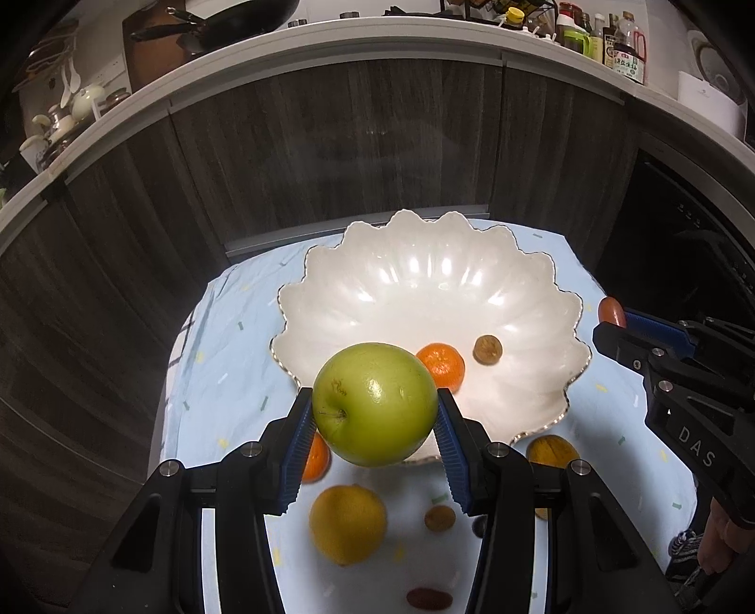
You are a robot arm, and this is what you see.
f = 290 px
The green apple width? -> 44 millimetres
Of the two, the green apple and the pale blue cloth, which is closest to the camera? -> the green apple
which one is more distant the white scalloped bowl or the lemon -> the white scalloped bowl
Estimate depth: the small brown round fruit. -> 254 millimetres
